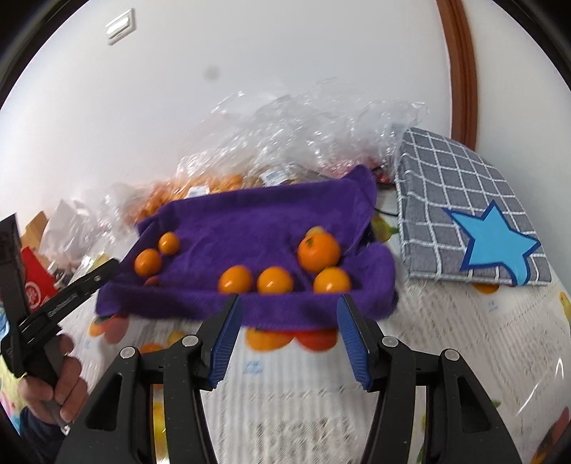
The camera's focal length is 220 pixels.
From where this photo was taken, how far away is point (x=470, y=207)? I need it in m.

Around 0.233 metres.

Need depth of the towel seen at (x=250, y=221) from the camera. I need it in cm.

Around 32.4 centimetres.

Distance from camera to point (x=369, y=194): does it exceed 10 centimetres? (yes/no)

Yes.

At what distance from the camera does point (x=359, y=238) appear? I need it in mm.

Around 220 millimetres.

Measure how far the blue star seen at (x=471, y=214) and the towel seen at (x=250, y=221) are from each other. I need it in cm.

Around 32.6 centimetres.

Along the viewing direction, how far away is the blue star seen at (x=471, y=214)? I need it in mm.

Around 225 millimetres.

